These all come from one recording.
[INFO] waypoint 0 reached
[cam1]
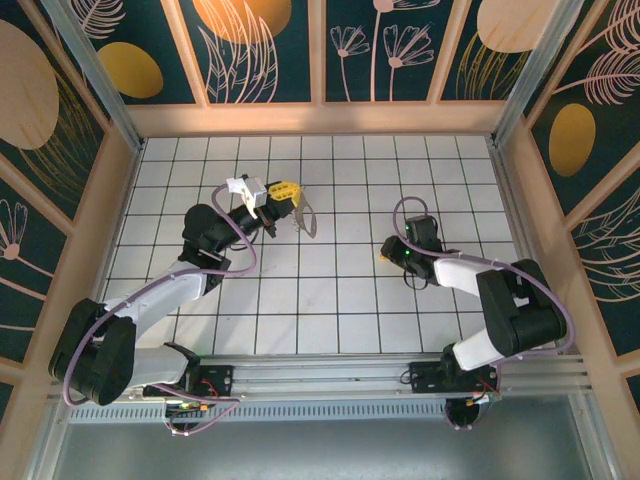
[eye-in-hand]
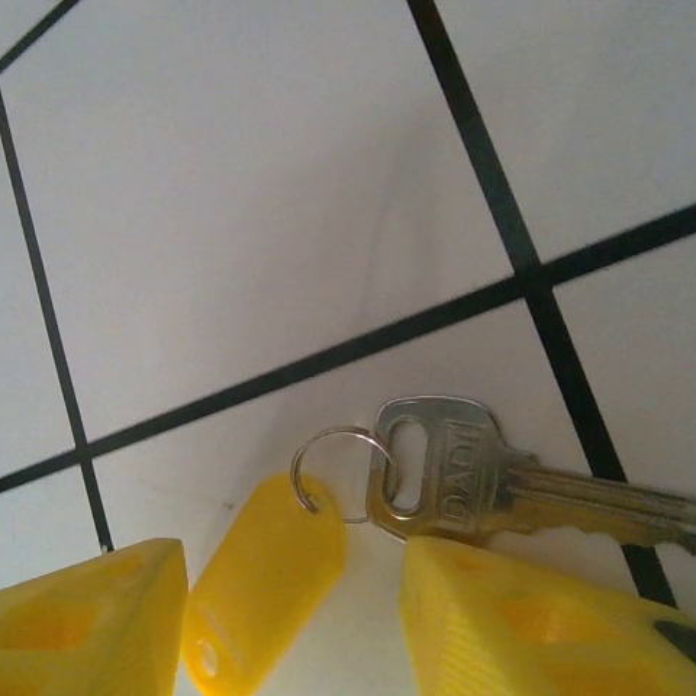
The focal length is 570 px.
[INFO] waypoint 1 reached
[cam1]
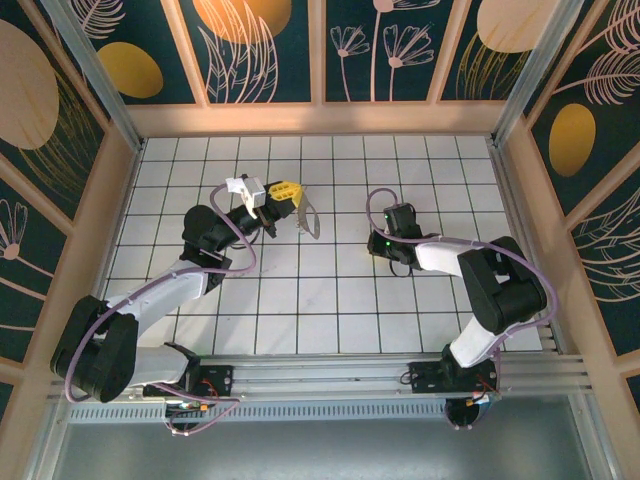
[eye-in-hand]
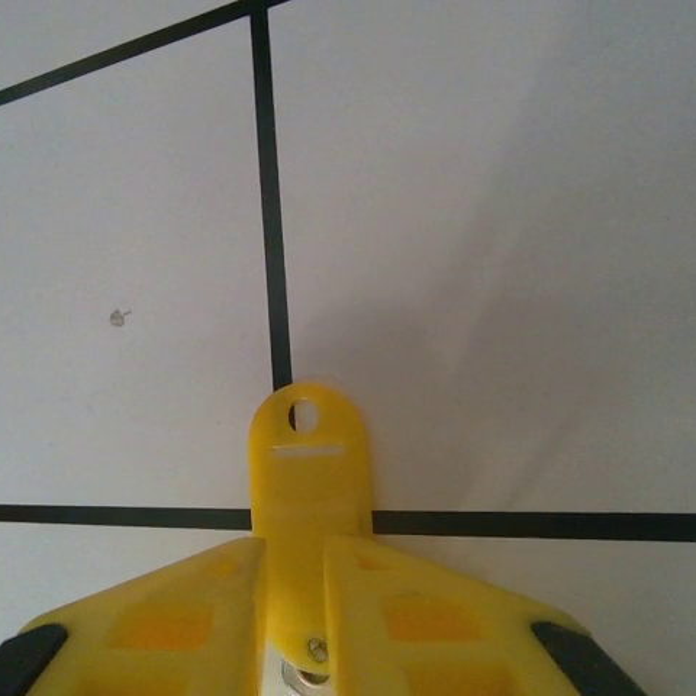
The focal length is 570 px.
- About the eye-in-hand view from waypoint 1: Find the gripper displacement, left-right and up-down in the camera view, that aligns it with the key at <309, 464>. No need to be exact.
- Right: 0.00 metres / up: 0.01 metres.
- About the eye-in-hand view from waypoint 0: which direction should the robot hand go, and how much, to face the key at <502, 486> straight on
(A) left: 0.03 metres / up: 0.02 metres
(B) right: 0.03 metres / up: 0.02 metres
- B
